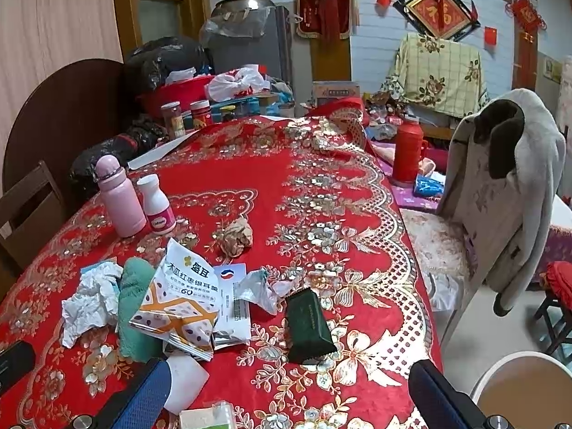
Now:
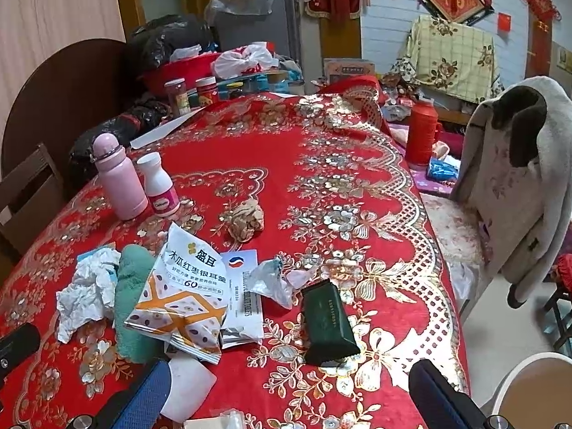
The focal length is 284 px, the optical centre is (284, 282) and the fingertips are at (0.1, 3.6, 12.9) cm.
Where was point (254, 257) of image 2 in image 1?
[243, 270]
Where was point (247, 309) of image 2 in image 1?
[237, 314]
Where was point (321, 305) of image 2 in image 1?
[302, 310]
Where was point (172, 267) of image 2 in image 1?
[170, 276]
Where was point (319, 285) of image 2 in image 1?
[301, 293]
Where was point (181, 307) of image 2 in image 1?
[178, 311]
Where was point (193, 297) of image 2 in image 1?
[189, 303]
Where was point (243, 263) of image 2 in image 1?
[233, 275]
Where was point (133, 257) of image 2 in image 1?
[135, 268]
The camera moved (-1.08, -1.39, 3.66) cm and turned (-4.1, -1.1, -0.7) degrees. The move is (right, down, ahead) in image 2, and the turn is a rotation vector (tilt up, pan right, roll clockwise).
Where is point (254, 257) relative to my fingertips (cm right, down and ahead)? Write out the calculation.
Same point in image 1: (243, 270)
Lens distortion: small
Without the rotation = (243, 270) rotated by (4.1, 1.1, 0.7) degrees = (249, 249)
Disparity in y = 249 - 257 = -8 px, too small to triangulate
Estimated depth ≈ 33.9 cm
Right of the camera = (x - centre x) * depth / focal length = (254 - 284) * 33.9 / 284 = -3.6 cm
Down from the camera = (y - centre y) * depth / focal length = (257 - 282) * 33.9 / 284 = -3.0 cm
From the fingertips = (right, down, depth) - fingertips = (-3.6, -3.0, 33.9) - (0.1, 3.6, 12.9) = (-3.7, -6.6, 21.0) cm
Between the fingers? no
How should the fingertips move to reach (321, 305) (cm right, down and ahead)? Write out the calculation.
Same point in image 1: (302, 310)
Lens distortion: small
Without the rotation = (302, 310) rotated by (4.1, 1.1, 0.7) degrees = (307, 290)
Disparity in y = 290 - 305 = -15 px
Pixels from centre = 290 - 282 = 8 px
Depth = (focal length * move down - pixels from centre * move ahead) / disparity = (284 * (-1.39) - 8 * 3.66) / (-15) = (-394.76 - 29.28) / (-15) = -424.04 / (-15) = 28.3 cm
Right of the camera = (x - centre x) * depth / focal length = (321 - 284) * 28.3 / 284 = 3.7 cm
Down from the camera = (y - centre y) * depth / focal length = (305 - 282) * 28.3 / 284 = 2.3 cm
From the fingertips = (right, down, depth) - fingertips = (3.7, 2.3, 28.3) - (0.1, 3.6, 12.9) = (3.6, -1.3, 15.4) cm
Between the fingers? no
